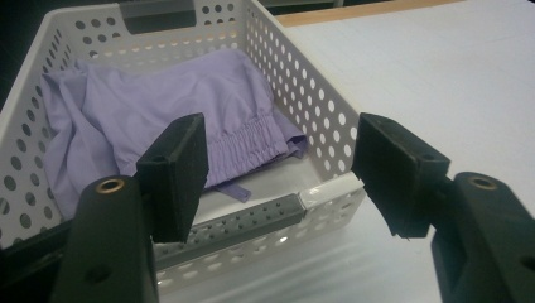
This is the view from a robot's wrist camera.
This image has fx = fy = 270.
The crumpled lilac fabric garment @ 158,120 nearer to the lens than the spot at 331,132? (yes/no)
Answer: no
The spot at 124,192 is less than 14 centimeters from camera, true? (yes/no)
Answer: yes
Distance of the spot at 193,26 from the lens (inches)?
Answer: Approximately 12.9 inches.
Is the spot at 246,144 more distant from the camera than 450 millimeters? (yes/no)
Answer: no
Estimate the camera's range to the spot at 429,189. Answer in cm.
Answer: Roughly 7.7 centimeters.
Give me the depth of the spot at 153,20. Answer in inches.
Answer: Its depth is about 12.3 inches.
